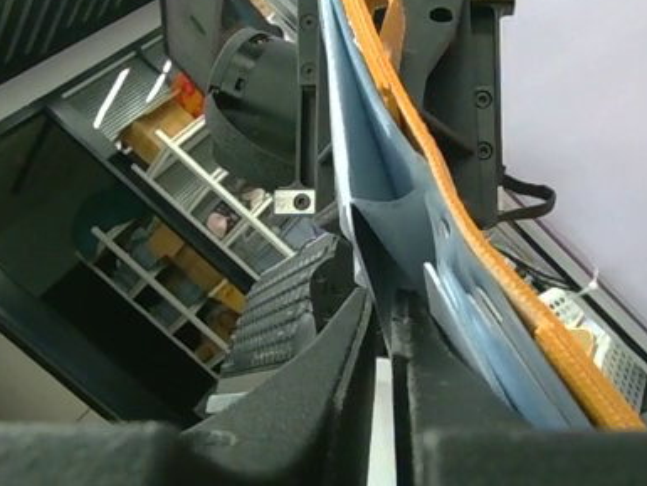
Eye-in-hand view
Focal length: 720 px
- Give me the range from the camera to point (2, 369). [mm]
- Maybe 4121 mm.
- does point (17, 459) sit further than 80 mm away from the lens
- no
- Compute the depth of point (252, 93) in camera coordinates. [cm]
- About 32.7 cm.
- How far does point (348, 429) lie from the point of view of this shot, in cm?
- Roughly 9.4 cm.
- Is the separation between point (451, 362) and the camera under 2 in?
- no
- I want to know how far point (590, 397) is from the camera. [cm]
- About 10.1 cm.
